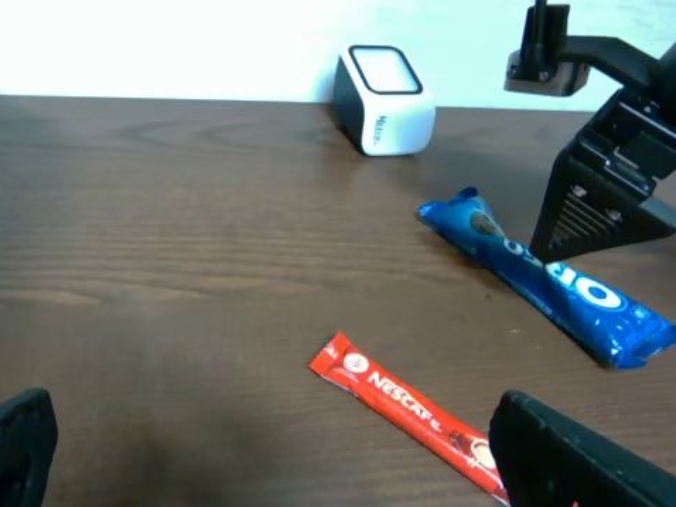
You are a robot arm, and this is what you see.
1. Ignore everything else; how wide is the white barcode scanner at (385, 109) (cm)? Number only.
11.7
2. What's the straight distance from the white barcode scanner at (385, 109) over to the long red snack wrapper at (341, 364) (cm)? Number only.
30.5
3. Quick one: depth of the long red snack wrapper at (341, 364) (cm)? Number only.
28.3
4. Where along the depth axis is the white barcode scanner at (385, 109), counting from the camera (cm)? Number only.
48.1
